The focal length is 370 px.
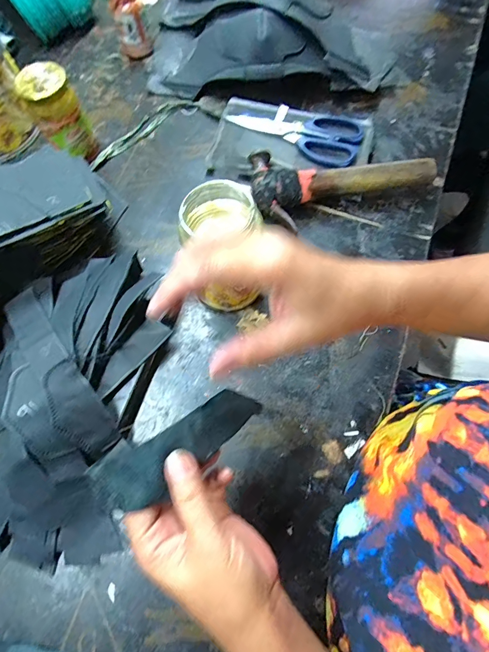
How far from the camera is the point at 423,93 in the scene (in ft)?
1.77

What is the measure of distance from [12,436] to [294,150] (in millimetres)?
455

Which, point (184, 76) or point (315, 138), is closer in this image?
point (315, 138)

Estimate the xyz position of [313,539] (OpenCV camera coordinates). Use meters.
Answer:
(0.064, 0.198, 0.343)

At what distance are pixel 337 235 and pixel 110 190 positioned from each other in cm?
30.5

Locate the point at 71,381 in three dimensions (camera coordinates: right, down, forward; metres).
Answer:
(-0.159, 0.051, 0.341)

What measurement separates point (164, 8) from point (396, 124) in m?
0.41

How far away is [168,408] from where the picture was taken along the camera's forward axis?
0.39 meters

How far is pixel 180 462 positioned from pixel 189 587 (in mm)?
72

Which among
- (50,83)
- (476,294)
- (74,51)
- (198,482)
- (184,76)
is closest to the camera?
(198,482)

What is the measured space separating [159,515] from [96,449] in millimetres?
127

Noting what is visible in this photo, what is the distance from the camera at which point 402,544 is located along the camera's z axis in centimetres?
25.3

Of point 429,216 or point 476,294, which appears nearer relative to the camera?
point 476,294

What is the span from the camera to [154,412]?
15.49 inches

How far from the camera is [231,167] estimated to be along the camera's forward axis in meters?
0.49

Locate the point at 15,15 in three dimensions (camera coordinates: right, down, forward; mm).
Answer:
(-364, -494, 588)

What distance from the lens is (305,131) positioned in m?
0.49

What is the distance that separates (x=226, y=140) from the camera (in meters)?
0.50

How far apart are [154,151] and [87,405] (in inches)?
14.32

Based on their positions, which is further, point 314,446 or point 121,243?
point 121,243

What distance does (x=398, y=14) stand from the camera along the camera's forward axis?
597 mm

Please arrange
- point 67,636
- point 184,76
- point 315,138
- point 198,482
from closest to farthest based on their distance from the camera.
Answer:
1. point 198,482
2. point 67,636
3. point 315,138
4. point 184,76

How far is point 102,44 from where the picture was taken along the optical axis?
609 mm
